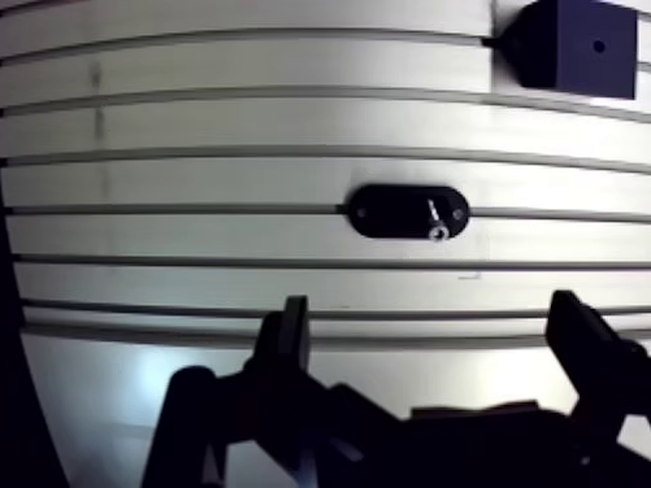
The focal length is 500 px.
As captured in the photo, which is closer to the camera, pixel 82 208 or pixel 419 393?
pixel 82 208

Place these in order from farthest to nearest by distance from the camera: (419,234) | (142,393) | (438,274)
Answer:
(142,393) > (438,274) > (419,234)

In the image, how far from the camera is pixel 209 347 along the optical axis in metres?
0.455

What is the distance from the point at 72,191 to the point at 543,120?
43.5 cm

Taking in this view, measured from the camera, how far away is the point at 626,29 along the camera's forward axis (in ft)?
1.010

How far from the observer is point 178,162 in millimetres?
418

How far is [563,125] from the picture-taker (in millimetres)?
400

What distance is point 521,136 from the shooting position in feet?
1.328

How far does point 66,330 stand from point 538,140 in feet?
1.625

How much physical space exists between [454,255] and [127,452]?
1.360 ft

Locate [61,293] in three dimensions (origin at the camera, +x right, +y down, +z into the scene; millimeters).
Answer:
(-269, 50, 456)

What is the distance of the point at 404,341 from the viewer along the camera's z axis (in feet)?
1.525

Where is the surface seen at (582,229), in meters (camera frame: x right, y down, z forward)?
(0.243, -0.015, 0.428)

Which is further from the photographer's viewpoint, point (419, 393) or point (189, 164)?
point (419, 393)

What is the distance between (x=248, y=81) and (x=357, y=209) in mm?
142

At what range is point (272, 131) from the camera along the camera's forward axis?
409 mm

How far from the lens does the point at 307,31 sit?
390 millimetres
